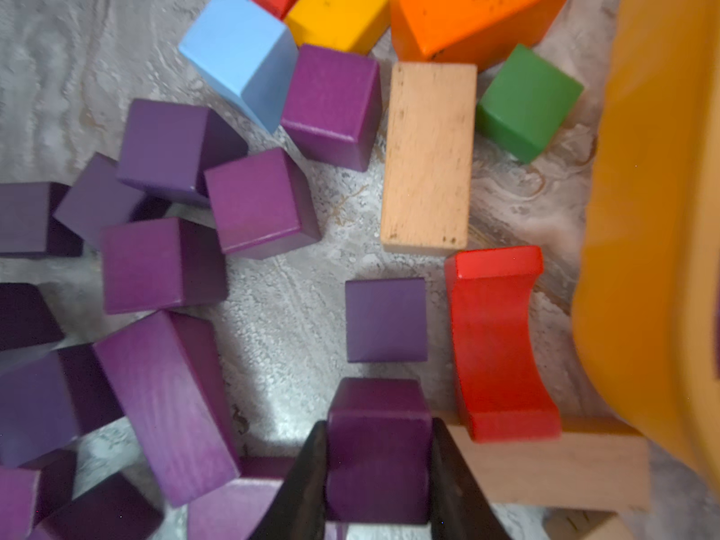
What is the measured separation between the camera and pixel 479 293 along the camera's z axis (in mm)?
105

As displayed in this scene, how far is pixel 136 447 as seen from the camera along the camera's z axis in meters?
0.138

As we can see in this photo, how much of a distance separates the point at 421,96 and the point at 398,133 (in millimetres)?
14

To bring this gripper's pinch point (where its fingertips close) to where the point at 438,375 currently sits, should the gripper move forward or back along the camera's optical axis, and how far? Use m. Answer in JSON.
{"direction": "forward", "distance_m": 0.029}

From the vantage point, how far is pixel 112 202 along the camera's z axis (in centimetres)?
12.8

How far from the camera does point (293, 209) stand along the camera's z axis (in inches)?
4.12

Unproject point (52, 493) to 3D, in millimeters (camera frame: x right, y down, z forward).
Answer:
(-125, 85, 132)

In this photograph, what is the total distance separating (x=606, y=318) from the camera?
8.7 centimetres

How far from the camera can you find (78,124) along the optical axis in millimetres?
149

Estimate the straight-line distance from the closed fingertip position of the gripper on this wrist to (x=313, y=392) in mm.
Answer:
42

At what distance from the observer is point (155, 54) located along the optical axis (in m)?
0.147

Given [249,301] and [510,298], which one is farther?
[249,301]

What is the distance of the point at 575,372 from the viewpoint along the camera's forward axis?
0.118 m

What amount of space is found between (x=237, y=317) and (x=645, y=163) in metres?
0.151

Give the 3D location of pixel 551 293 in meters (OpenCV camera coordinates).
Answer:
(0.079, 0.009, 0.121)

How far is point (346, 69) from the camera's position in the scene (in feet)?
0.346

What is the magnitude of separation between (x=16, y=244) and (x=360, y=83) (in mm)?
153

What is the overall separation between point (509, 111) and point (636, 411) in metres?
0.100

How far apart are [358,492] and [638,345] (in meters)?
0.081

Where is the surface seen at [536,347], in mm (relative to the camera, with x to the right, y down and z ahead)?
(72, 29, 121)

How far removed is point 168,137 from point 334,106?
0.060 m

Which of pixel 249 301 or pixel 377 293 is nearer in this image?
pixel 377 293

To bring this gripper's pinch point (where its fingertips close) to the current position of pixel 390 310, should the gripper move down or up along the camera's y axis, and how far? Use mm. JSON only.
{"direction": "up", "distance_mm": 35}

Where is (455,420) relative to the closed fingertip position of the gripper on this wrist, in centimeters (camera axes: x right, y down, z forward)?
(3.1, 0.4, 1.8)
